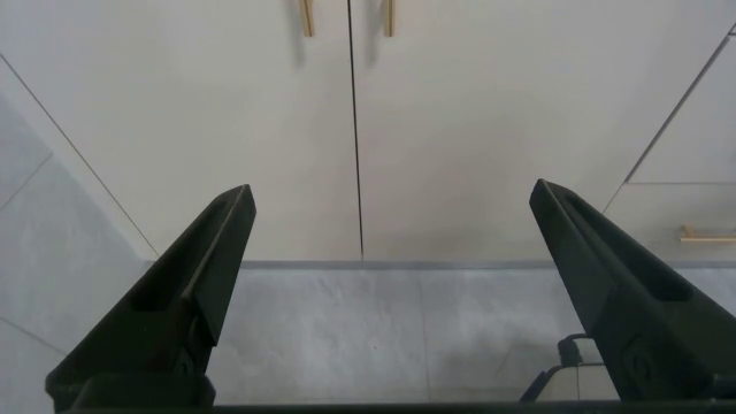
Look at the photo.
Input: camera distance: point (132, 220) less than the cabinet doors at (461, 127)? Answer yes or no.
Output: No
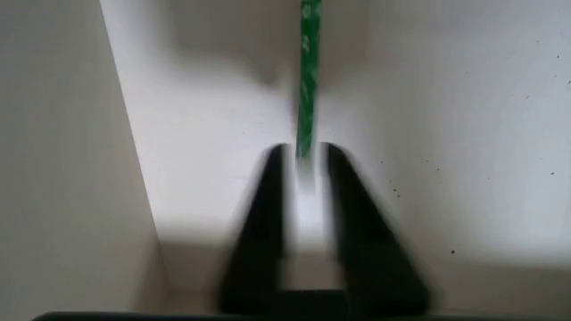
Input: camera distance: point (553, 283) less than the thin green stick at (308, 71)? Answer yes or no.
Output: No
